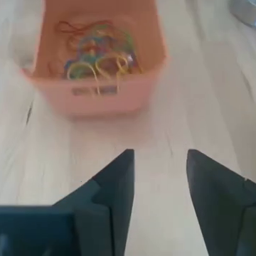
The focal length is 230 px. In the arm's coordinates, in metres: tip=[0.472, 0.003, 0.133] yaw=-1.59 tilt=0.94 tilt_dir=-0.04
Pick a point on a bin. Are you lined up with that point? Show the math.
Bin: pixel (97, 90)
Going straight down, the gripper lands at: (145, 225)
Offset right in the image ~ -0.048 m
Offset up in the image ~ 0.107 m
Image right, in the arm's axes = (cos(yaw), sin(yaw)) = (cos(-1.59), sin(-1.59)) = (-0.019, -1.000)
Image up, in the arm's axes = (-sin(yaw), cos(yaw)) = (1.000, -0.019)
Move = offset right * image right + offset up * image up = -0.048 * (-0.019, -1.000) + 0.107 * (1.000, -0.019) = (0.108, 0.046) m
New position = tip + move = (0.472, 0.003) + (0.108, 0.046) = (0.580, 0.049) m
Distance to move = sqrt(0.108**2 + 0.046**2) = 0.117 m
Lined up (within 0.02 m)? 0.117 >= 0.02, so no
